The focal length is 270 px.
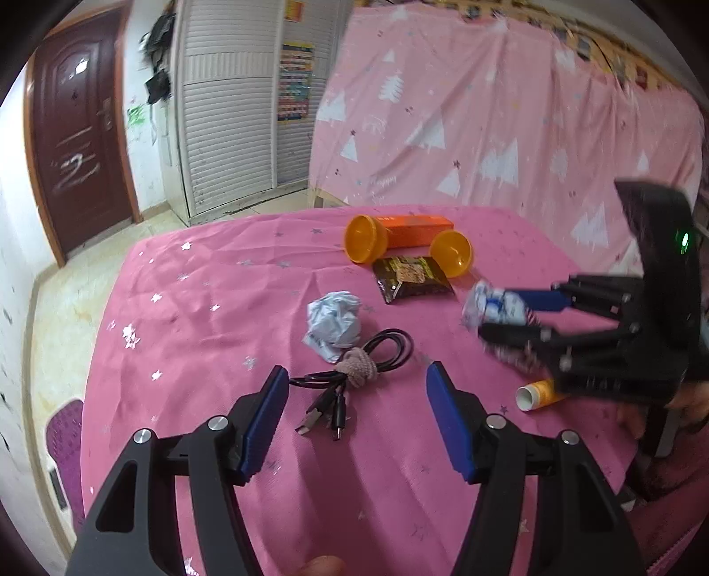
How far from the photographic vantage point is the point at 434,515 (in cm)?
9.7

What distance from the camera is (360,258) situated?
228 mm

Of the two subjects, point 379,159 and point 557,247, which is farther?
point 379,159

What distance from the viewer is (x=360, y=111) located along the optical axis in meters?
1.201

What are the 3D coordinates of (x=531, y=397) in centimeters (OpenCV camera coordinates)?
(10.9, 5.9, 13.7)

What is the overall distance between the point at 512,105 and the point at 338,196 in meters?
1.091

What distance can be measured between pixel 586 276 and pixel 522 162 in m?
1.065

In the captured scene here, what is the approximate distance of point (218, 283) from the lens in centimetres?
19.6

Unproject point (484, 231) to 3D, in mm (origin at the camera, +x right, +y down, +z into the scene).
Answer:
(170, -94, 327)

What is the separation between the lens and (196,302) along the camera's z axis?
17.8 cm

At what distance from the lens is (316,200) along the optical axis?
1684 millimetres

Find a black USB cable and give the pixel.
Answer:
(351, 376)

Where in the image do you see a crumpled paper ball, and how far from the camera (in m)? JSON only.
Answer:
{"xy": [334, 322], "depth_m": 0.154}

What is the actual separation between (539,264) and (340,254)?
0.839ft

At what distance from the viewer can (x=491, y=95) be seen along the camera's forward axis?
0.835 metres

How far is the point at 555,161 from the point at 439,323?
3.909ft

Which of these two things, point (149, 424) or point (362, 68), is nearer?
point (149, 424)

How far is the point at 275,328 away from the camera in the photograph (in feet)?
0.564

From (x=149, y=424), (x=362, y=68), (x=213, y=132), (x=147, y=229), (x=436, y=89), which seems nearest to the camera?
(x=149, y=424)
